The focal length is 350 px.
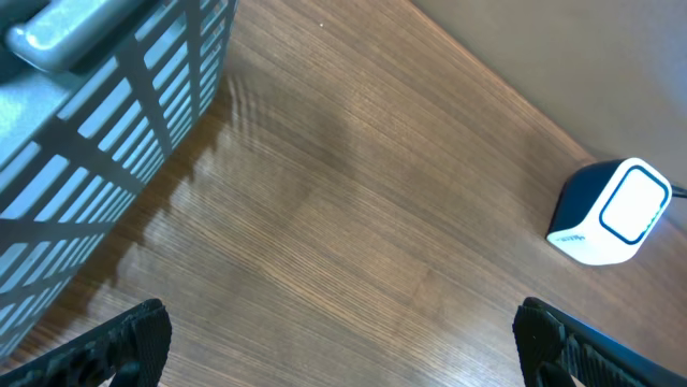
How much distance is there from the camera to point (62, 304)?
0.950 feet

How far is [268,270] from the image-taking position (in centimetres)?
34.6

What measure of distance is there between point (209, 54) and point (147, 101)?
2.61 inches

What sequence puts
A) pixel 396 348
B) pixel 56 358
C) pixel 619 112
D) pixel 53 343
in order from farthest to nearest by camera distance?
pixel 619 112 > pixel 396 348 > pixel 53 343 > pixel 56 358

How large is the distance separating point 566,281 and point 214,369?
44.5 centimetres

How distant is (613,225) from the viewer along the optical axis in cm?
41.2

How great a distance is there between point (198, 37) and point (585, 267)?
1.777 feet

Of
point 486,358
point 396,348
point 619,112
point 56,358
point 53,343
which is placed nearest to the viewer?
point 56,358

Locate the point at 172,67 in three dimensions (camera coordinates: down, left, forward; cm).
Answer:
(-6.0, 8.1, 16.3)

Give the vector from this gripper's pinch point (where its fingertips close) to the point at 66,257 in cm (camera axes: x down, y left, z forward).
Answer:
(0.5, 16.9, 11.6)

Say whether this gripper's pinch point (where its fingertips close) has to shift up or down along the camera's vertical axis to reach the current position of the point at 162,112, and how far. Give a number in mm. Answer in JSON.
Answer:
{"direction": "up", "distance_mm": 80}

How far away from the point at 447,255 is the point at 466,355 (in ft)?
0.38

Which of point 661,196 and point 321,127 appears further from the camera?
point 661,196

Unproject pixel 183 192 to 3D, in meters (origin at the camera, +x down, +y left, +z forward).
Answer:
(-0.001, 0.154, 0.332)

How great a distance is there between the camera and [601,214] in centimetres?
40.9

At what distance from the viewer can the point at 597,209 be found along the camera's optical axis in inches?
16.12

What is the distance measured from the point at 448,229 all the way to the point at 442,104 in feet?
0.52

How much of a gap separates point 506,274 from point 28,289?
0.45 meters

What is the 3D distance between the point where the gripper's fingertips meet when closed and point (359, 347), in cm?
29.7

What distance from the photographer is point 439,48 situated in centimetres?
45.3

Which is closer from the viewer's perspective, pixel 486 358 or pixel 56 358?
pixel 56 358

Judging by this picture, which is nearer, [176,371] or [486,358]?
[176,371]

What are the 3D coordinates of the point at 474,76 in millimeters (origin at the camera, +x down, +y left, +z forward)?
(-157, -175, 464)

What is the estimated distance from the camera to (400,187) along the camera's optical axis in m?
0.41

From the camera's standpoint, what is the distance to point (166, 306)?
314 millimetres

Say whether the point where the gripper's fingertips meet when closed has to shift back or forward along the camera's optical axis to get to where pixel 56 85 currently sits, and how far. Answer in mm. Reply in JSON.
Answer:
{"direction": "back", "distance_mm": 21}

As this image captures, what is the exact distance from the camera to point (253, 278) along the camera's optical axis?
1.118ft
